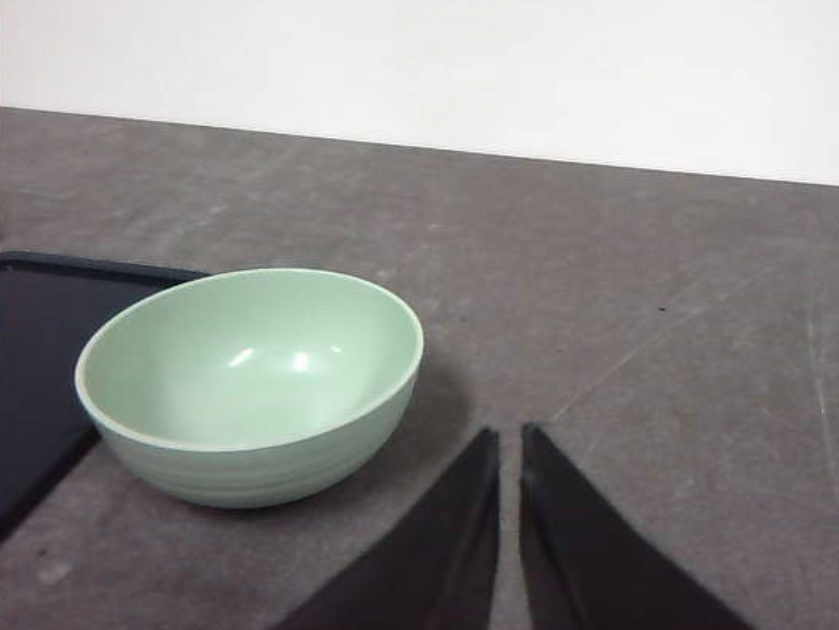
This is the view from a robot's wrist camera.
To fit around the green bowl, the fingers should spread twelve centimetres.
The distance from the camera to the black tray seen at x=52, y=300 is forty-two centimetres.
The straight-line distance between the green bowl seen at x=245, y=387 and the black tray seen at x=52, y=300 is fifteen centimetres.
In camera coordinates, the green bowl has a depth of thirty-six centimetres.
